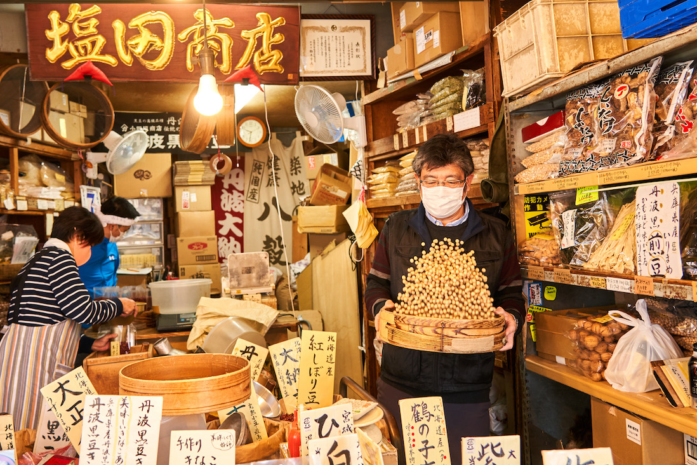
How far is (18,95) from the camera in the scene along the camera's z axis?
3880 mm

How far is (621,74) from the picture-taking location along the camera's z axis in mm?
2251

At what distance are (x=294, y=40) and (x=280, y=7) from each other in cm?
22

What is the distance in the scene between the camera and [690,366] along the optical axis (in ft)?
6.82

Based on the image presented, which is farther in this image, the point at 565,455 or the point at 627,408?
the point at 627,408

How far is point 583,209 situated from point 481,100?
3.31 ft

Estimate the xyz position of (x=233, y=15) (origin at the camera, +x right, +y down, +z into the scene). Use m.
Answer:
(-0.70, -1.33, 3.44)

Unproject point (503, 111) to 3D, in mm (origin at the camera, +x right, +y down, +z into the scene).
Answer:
(741, -585, 2837)

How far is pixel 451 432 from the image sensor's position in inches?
92.5

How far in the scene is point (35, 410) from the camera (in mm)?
2992

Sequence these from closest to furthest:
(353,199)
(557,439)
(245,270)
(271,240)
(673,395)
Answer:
1. (673,395)
2. (557,439)
3. (245,270)
4. (353,199)
5. (271,240)

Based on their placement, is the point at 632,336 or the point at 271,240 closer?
the point at 632,336

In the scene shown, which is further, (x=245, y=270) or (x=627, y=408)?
(x=245, y=270)

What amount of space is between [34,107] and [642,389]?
4127 mm

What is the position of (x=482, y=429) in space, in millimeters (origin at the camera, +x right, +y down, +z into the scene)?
(522, 776, 2391)

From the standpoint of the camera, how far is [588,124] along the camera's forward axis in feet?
7.81

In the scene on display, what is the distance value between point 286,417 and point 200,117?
232 centimetres

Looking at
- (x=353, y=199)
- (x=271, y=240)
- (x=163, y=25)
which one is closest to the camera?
(x=163, y=25)

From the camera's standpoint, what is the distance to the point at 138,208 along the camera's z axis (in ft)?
23.5

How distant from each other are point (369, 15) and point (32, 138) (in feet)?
10.1

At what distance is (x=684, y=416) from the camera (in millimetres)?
1995

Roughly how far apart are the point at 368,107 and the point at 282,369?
2862 mm

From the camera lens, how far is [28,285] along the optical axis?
2.99 meters
